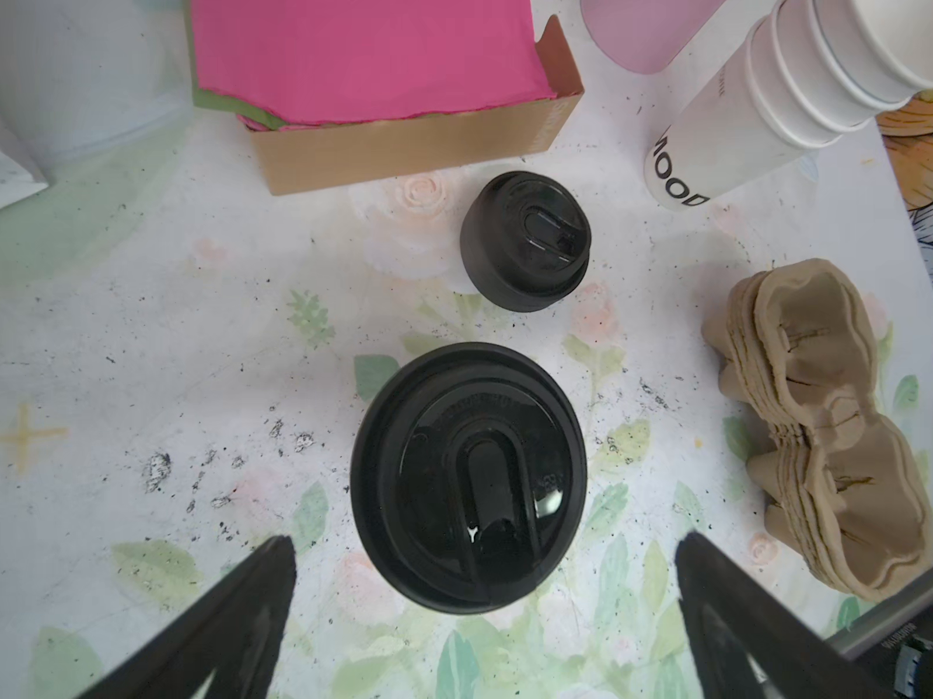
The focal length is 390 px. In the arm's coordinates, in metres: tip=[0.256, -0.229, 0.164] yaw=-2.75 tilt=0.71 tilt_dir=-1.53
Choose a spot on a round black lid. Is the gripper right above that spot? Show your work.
Round black lid: pixel (469, 478)
Going straight down, the gripper lands at: (461, 526)
Error right in the image ≈ 0.002 m
Error up in the image ≈ 0.013 m
Image right, in the arm's axes = (cos(yaw), sin(yaw)) = (cos(-2.75), sin(-2.75)) = (-0.924, -0.382)
Image up, in the arm's axes = (-sin(yaw), cos(yaw)) = (0.382, -0.924)
Move = error right * image right + error up * image up = 0.002 * (-0.924, -0.382) + 0.013 * (0.382, -0.924) = (0.003, -0.013) m
Goal = tip + move = (0.256, -0.229) + (0.003, -0.013) = (0.259, -0.242) m
Distance to move = sqrt(0.003^2 + (-0.013)^2) = 0.013 m
Lined up (within 0.02 m)? 0.013 < 0.02, so yes
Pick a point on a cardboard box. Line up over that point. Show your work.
Cardboard box: pixel (415, 144)
Going straight down, the gripper lands at: (461, 526)
Error right in the image ≈ -0.012 m
Error up in the image ≈ 0.189 m
Image right, in the arm's axes = (cos(yaw), sin(yaw)) = (cos(-2.75), sin(-2.75)) = (-0.924, -0.382)
Image up, in the arm's axes = (-sin(yaw), cos(yaw)) = (0.382, -0.924)
Move = error right * image right + error up * image up = -0.012 * (-0.924, -0.382) + 0.189 * (0.382, -0.924) = (0.083, -0.170) m
Goal = tip + move = (0.256, -0.229) + (0.083, -0.170) = (0.339, -0.399) m
Distance to move = sqrt(0.083^2 + (-0.170)^2) = 0.189 m
Lined up before the move (within 0.02 m)? 0.189 >= 0.02, so no
